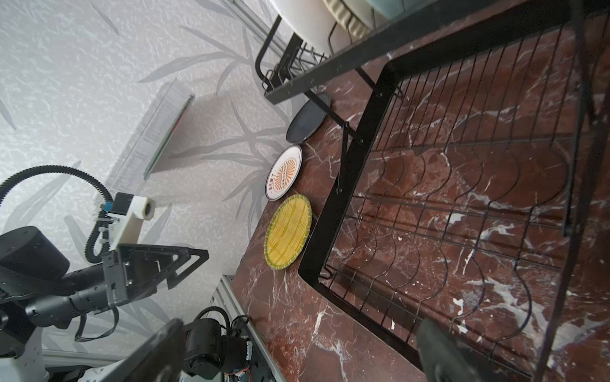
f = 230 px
pixel column 461, row 84 distance from pixel column 210, row 123 (mm) = 648
depth to pixel column 210, row 123 (mm) = 728
pixel column 461, row 84 camera depth (mm) = 393
pixel column 449, row 7 depth (mm) = 130
pixel column 512, row 207 depth (mm) = 275
deeper of pixel column 255, row 20 and pixel column 369, row 194 = pixel column 255, row 20
